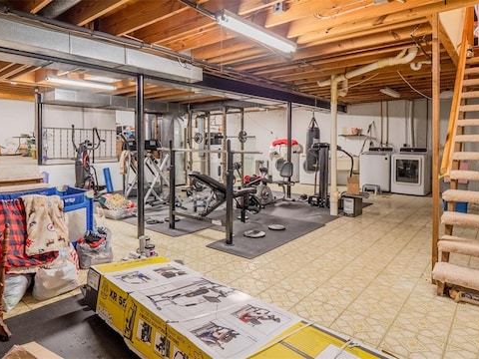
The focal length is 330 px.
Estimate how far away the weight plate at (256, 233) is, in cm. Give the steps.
Edge pixels: (243, 234), (265, 234)
Physical size ≈ 31.6 cm
Apparent size = 265 - 243 = 22 px
Distance = focal length · physical size / apparent size = 330 · 31.6 / 22 = 474.0 cm
